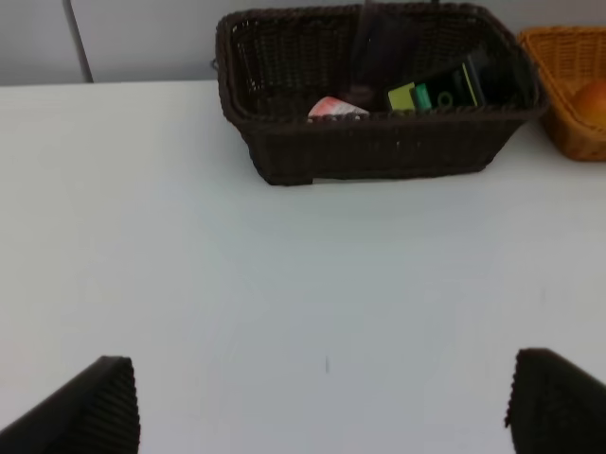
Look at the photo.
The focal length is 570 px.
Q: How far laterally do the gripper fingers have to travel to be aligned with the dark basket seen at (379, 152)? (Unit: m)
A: That's 0.07 m to the right.
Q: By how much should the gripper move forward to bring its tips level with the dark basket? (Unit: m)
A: Looks like 0.42 m.
